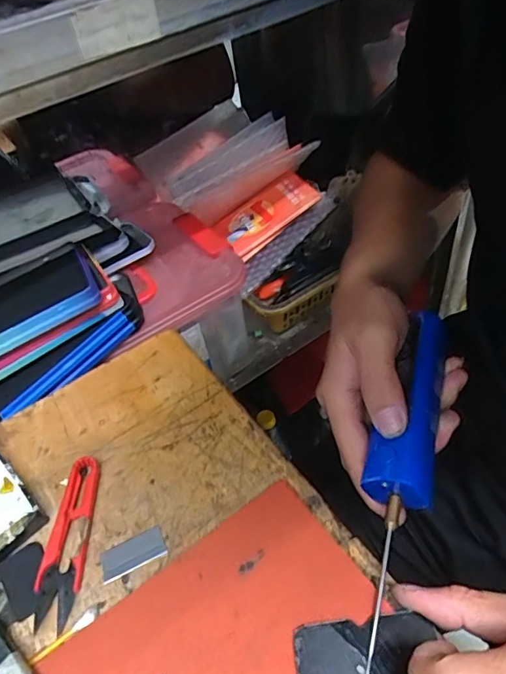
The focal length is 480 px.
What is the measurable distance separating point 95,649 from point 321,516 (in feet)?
0.463

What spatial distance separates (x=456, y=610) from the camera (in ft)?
0.739

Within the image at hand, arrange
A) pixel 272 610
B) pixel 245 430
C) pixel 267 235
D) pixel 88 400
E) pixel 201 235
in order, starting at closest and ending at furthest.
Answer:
pixel 272 610 < pixel 245 430 < pixel 88 400 < pixel 201 235 < pixel 267 235

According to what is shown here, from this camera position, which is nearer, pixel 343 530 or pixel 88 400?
pixel 343 530

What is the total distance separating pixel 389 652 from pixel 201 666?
9.4 centimetres

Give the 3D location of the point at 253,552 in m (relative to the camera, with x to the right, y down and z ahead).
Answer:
(0.000, 0.124, 0.273)

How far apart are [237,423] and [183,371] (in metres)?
0.067

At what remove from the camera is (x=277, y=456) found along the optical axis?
0.318m

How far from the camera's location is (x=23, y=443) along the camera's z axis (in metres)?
0.352

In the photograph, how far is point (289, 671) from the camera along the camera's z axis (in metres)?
0.232

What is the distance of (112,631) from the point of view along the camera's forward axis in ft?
0.842

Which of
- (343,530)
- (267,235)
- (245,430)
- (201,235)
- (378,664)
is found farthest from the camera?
(267,235)

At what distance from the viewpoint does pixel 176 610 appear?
0.849 feet

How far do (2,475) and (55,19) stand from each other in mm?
280

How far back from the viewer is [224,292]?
0.480 metres

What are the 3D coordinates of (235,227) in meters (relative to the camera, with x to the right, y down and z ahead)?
(-0.021, -0.139, 0.614)

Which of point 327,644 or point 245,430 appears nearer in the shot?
point 327,644

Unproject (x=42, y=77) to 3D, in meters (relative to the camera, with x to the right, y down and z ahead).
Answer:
(-0.112, -0.139, 0.262)

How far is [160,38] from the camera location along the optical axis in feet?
0.931

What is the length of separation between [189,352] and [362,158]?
45.4 cm

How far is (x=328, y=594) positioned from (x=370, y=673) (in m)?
0.041

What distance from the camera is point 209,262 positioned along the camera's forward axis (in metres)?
0.515

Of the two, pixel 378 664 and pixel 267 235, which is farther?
pixel 267 235
